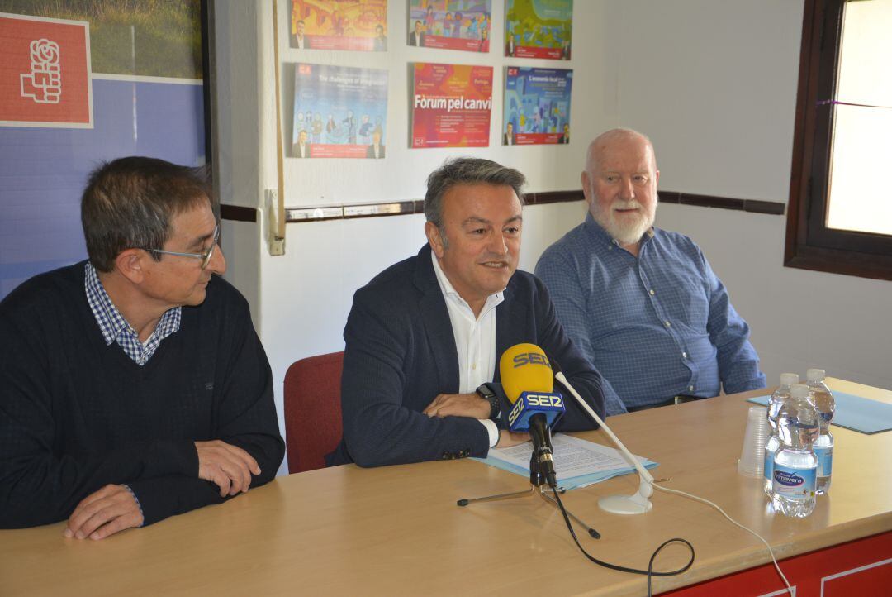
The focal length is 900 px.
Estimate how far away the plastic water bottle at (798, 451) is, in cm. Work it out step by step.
Edges: (799, 384), (792, 517)
Real span ≈ 25.7 cm
Span in the image = √((799 - 792)² + (517 - 384)²) = 133 px
Distance = focal length · real span / span in the image = 900 · 25.7 / 133 = 173.9 cm
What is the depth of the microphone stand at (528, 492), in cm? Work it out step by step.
Edges: (456, 501), (601, 536)
Real span ≈ 28.4 cm
Span in the image = √((601 - 456)² + (536 - 501)²) = 149 px
Distance = focal length · real span / span in the image = 900 · 28.4 / 149 = 171.5 cm
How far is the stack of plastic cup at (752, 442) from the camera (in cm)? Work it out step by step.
Edges: (758, 405), (749, 477)
Real span ≈ 15.4 cm
Span in the image = √((758 - 749)² + (477 - 405)²) = 73 px
Distance = focal length · real span / span in the image = 900 · 15.4 / 73 = 189.9 cm
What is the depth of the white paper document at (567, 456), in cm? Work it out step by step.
Edges: (479, 459), (656, 465)
Real span ≈ 38.4 cm
Span in the image = √((656 - 479)² + (465 - 459)²) = 177 px
Distance = focal length · real span / span in the image = 900 · 38.4 / 177 = 195.3 cm
